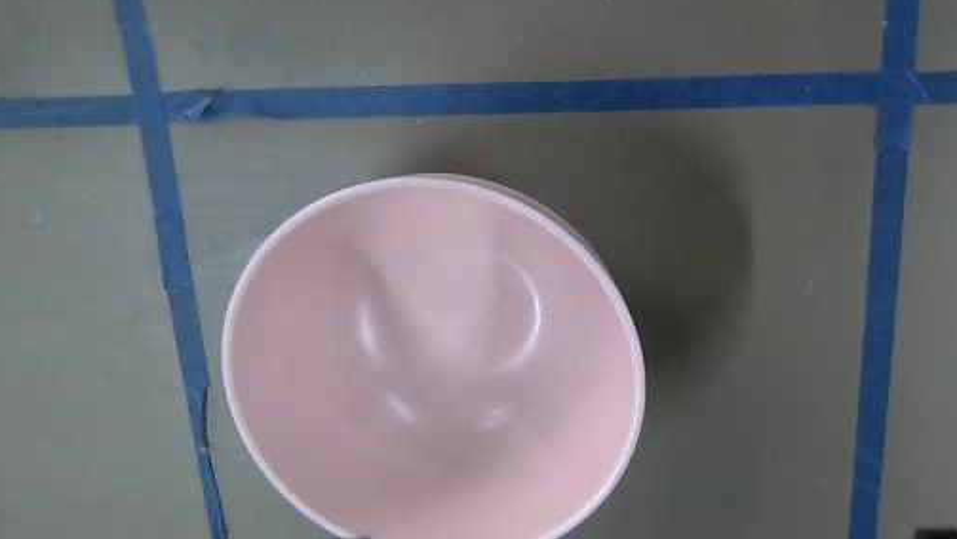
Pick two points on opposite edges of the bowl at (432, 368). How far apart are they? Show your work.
Physical span ~ 11.8 cm
Edge pixels: (223, 370), (644, 370)
Span in the image = 644 - 223 = 421 px
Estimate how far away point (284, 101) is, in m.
0.279
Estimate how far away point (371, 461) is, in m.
0.285
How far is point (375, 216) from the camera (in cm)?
27.3
